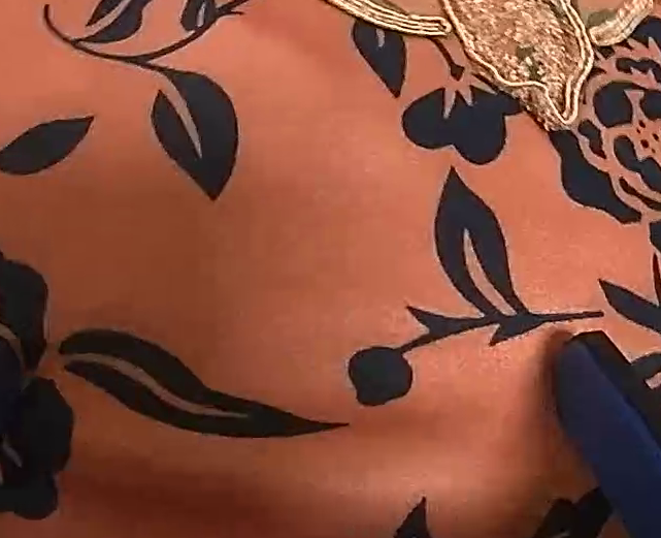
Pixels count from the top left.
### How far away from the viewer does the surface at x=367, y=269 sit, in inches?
Approximately 4.4 inches.

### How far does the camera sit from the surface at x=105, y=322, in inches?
Approximately 4.2 inches.

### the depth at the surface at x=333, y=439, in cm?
Approximately 9.9 centimeters.

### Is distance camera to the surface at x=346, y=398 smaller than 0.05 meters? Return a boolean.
False

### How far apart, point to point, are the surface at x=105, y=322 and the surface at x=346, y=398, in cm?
Approximately 4.3 centimeters.

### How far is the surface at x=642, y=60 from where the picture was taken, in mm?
Approximately 132 millimeters.

